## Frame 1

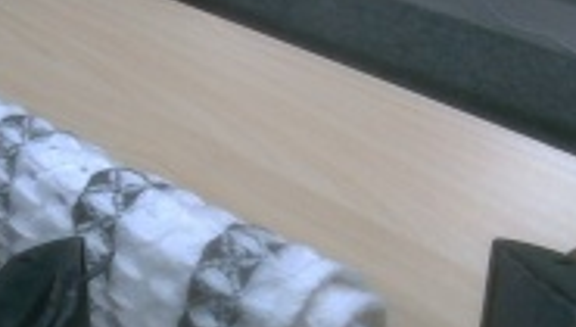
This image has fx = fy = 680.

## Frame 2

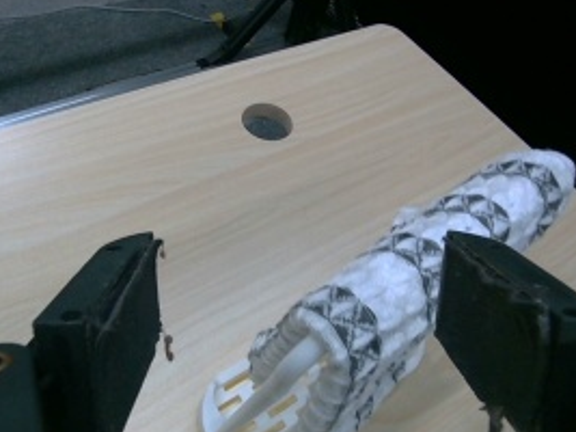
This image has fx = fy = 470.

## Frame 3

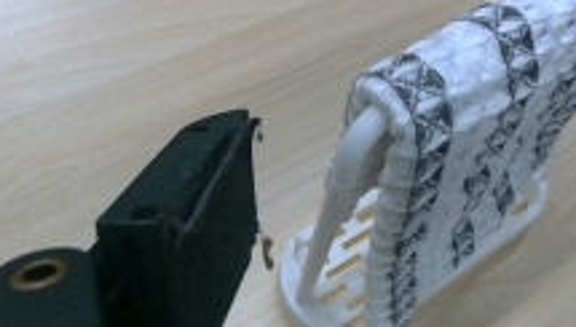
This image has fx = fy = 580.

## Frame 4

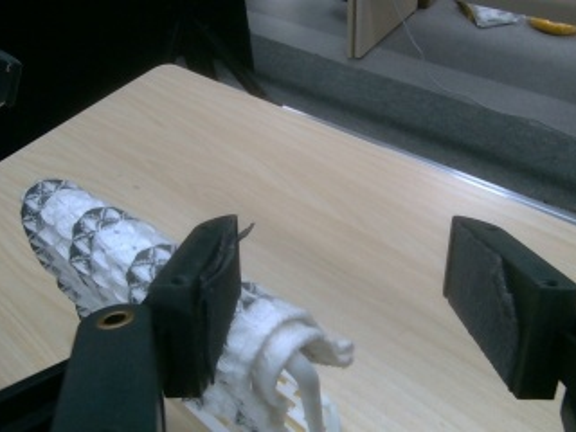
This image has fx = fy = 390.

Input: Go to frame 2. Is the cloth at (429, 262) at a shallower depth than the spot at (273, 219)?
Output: yes
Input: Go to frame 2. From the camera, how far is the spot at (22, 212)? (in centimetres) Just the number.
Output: 33.5
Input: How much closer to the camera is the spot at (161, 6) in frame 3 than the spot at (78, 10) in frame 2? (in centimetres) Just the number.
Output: 101.8
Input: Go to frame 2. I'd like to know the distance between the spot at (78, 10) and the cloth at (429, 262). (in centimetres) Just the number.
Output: 158.8
